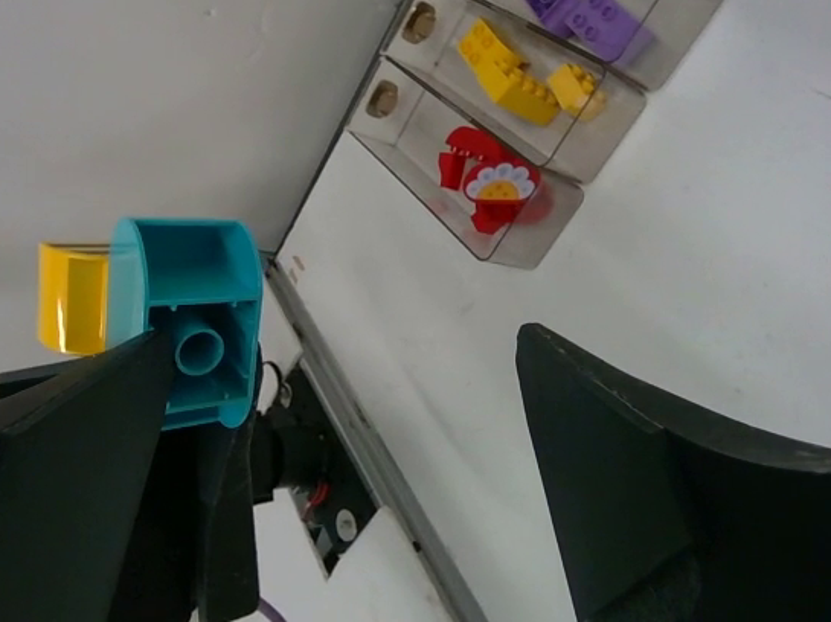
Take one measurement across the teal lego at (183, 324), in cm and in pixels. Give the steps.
Physical span ≈ 5.6 cm
Endpoints: (180, 428), (188, 220)
Span in the image = √((188 - 180)² + (428 - 220)²) = 208 px
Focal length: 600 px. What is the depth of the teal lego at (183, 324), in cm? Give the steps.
Distance from the camera = focal length · physical span / span in the image = 600 · 5.6 / 208 = 16.2 cm
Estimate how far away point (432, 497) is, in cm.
52.2
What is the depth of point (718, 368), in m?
0.361
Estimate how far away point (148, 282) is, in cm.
15.0
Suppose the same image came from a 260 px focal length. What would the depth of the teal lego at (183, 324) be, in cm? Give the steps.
Distance from the camera = focal length · physical span / span in the image = 260 · 5.6 / 208 = 7.0 cm
